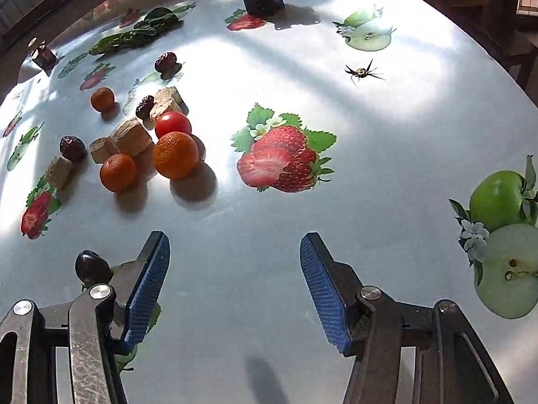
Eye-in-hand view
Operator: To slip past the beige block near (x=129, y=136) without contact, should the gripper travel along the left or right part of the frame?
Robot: right
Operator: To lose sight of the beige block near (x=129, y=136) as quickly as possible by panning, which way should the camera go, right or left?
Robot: right
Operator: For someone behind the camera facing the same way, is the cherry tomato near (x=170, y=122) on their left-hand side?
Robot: yes
